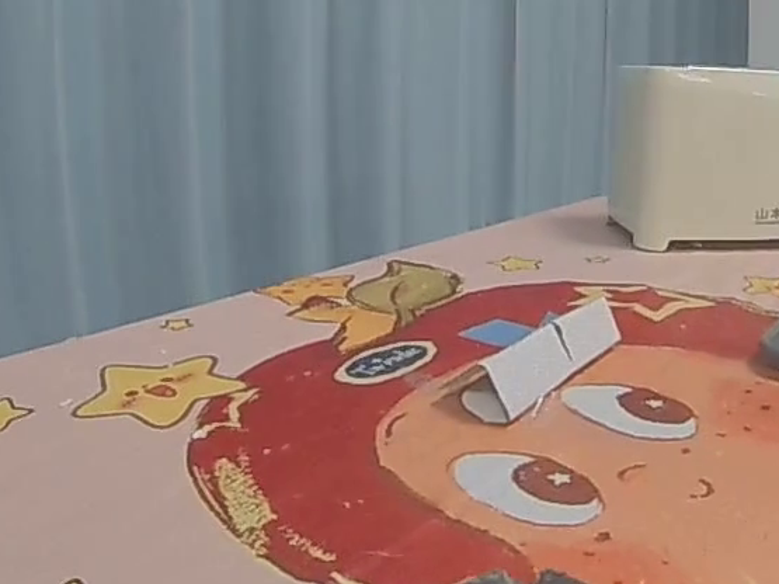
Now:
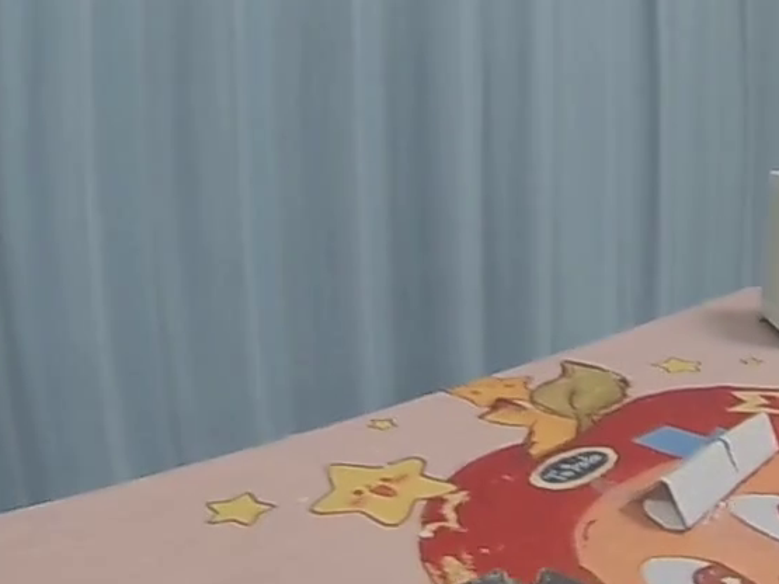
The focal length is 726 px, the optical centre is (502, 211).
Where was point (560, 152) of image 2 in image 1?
[408, 66]
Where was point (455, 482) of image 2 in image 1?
[246, 380]
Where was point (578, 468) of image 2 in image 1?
[391, 362]
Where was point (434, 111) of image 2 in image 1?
[271, 16]
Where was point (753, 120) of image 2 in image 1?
[611, 45]
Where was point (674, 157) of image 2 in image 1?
[529, 79]
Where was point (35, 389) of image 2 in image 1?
out of view
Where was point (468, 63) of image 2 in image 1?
out of view
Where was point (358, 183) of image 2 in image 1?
[186, 89]
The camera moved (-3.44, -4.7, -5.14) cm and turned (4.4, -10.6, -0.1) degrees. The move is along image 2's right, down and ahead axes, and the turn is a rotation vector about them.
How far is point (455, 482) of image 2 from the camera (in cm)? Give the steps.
In image 1: (246, 380)
Lens distortion: too large to triangulate
Depth ≈ 40.5 cm
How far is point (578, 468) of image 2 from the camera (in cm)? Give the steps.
In image 1: (391, 362)
Lens distortion: too large to triangulate
Depth ≈ 42.0 cm
